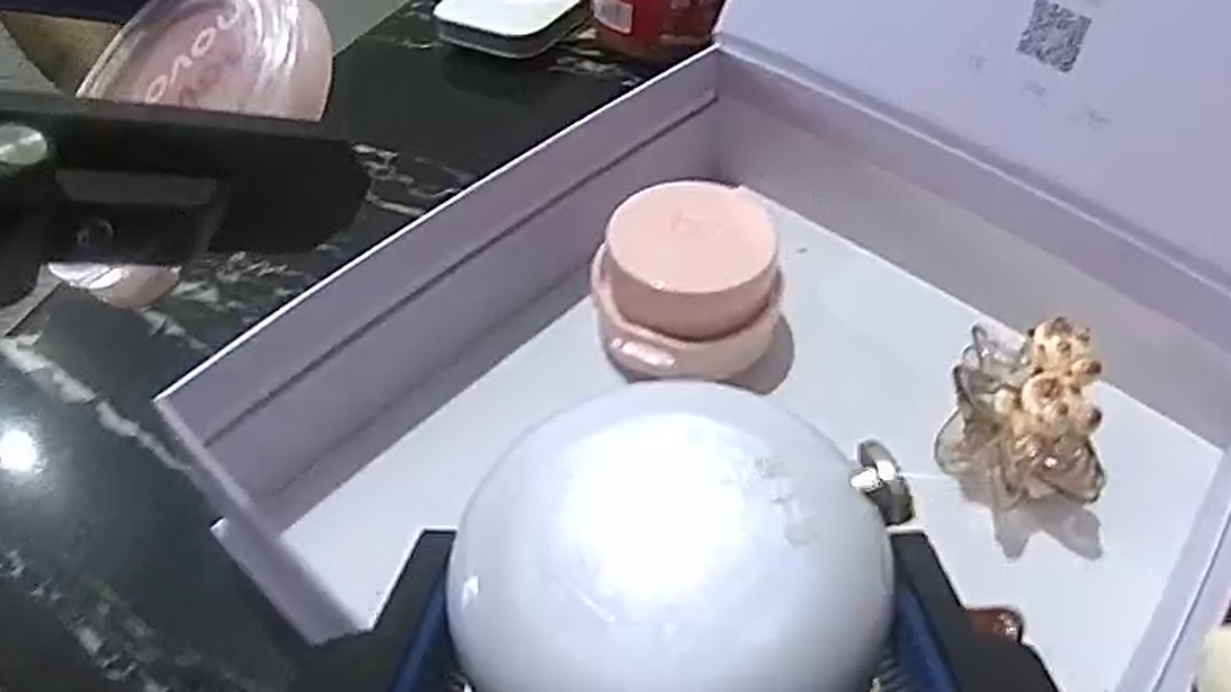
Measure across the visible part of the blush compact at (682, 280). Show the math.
Physical size ~ 5.5 cm
Endpoints: (591, 280), (780, 280)
Size in the image = 780 - 591 = 189 px
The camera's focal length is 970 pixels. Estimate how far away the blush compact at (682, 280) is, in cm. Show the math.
Depth = focal length * physical size / size in the image = 970 * 5.5 / 189 = 28.2 cm
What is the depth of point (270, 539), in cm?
18.6
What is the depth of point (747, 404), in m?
0.110
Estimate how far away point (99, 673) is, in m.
0.215
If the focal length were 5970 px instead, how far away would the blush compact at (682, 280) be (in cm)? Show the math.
Depth = focal length * physical size / size in the image = 5970 * 5.5 / 189 = 173.7 cm
